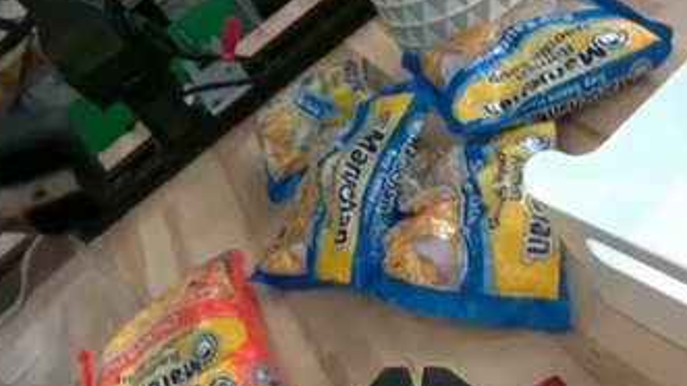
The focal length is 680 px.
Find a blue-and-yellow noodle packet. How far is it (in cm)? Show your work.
Location: (567, 46)
Edges: (438, 105), (644, 16)
Apparent size = √((644 - 438)² + (105 - 16)²) = 224 px
Physical size ≈ 13.3 cm
Distance = focal length × physical size / apparent size = 680 × 13.3 / 224 = 40.4 cm
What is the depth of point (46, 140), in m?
0.252
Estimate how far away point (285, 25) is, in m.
0.737
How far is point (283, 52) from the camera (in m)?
0.670
